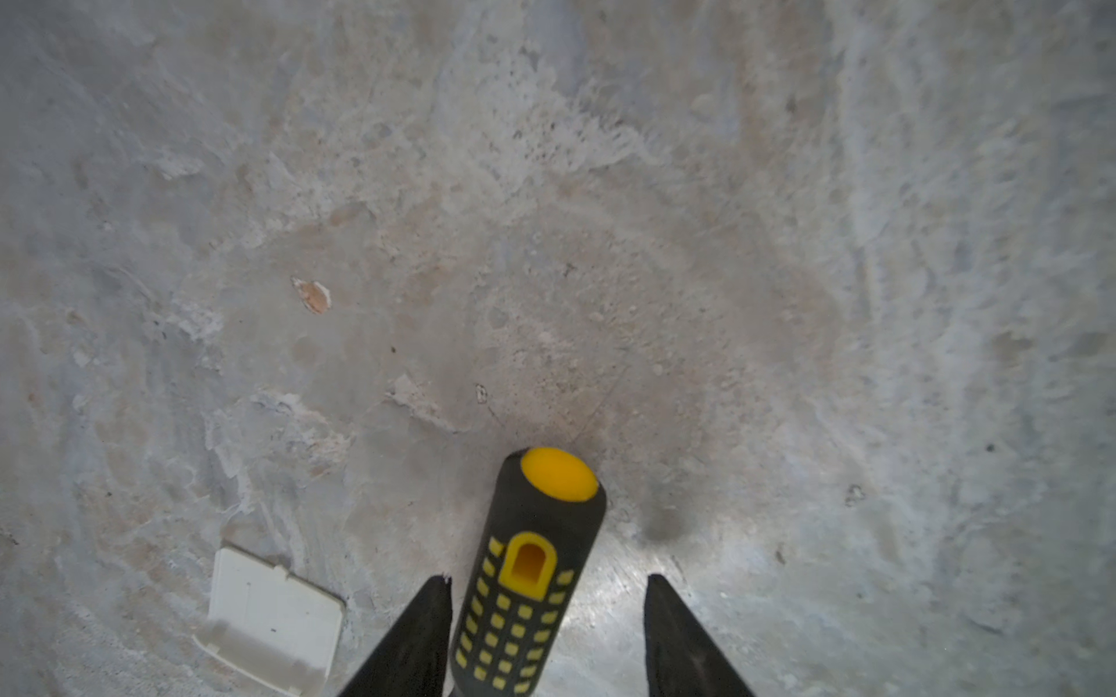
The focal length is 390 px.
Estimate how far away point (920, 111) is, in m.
0.078
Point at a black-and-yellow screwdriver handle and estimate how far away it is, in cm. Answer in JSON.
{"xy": [548, 499], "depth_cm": 8.3}
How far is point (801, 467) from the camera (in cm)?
9.6
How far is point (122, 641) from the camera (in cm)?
15.8
